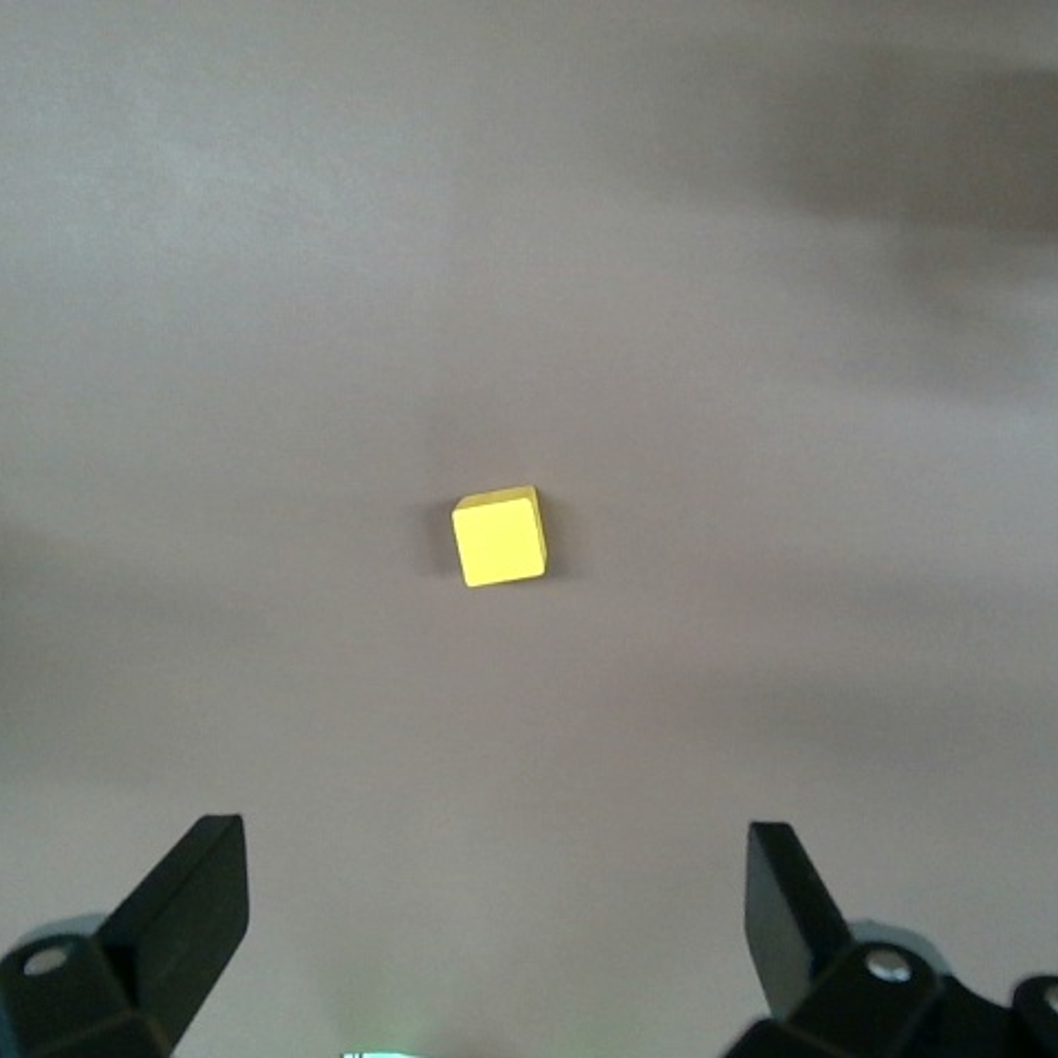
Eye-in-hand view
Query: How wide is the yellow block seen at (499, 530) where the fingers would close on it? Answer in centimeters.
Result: about 5.2 centimeters
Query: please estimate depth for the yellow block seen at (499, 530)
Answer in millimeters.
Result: about 519 millimeters
